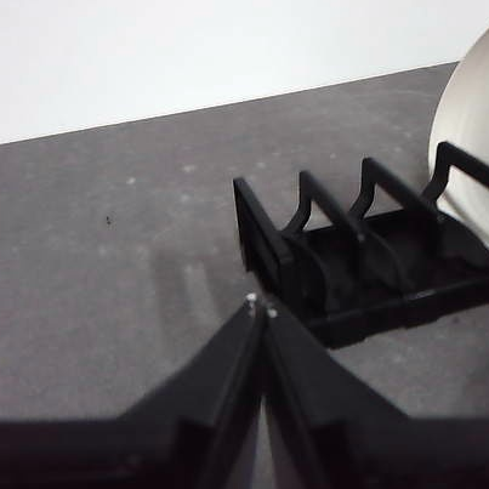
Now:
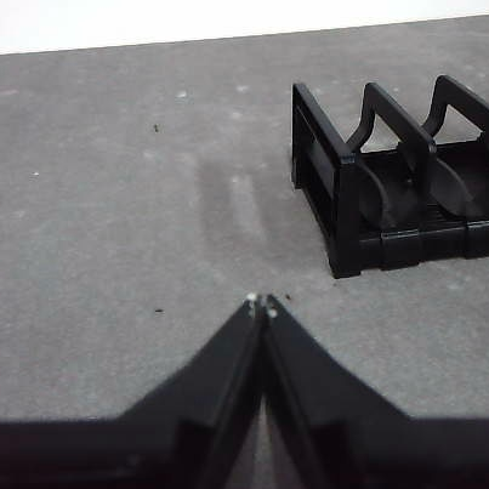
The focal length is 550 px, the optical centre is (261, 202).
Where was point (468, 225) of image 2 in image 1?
[404, 298]
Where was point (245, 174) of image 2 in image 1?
[198, 261]
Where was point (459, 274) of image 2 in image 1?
[401, 345]
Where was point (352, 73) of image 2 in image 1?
[291, 142]
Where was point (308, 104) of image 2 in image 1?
[248, 201]
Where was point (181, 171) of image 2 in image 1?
[136, 265]
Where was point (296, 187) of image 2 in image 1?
[247, 270]
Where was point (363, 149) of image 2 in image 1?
[305, 228]
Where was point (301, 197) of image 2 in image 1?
[252, 280]
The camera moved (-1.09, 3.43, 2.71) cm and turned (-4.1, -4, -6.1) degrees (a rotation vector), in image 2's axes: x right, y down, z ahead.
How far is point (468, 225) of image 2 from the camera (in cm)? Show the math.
In image 1: (404, 298)
Lens distortion: small
Without the rotation = (404, 298) rotated by (4.1, 4, 6.1) degrees = (435, 276)
Disparity in y = 276 − 225 = 51 px
Pixels from centre = 276 − 202 = 74 px
Depth = (focal length × move down − pixels from centre × move ahead) / disparity = (550 × 3.43 − 74 × 2.71) / 51 = (1886.5 − 200.54) / 51 = 1685.96 / 51 = 33.1 cm
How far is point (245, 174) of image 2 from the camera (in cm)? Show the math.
In image 1: (198, 261)
Lens distortion: small
Without the rotation = (198, 261) rotated by (4.1, 4, 6.1) degrees = (233, 216)
Disparity in y = 216 − 174 = 42 px
Pixels from centre = 216 − 202 = 14 px
Depth = (focal length × move down − pixels from centre × move ahead) / disparity = (550 × 3.43 − 14 × 2.71) / 42 = (1886.5 − 37.94) / 42 = 1848.56 / 42 = 44.0 cm
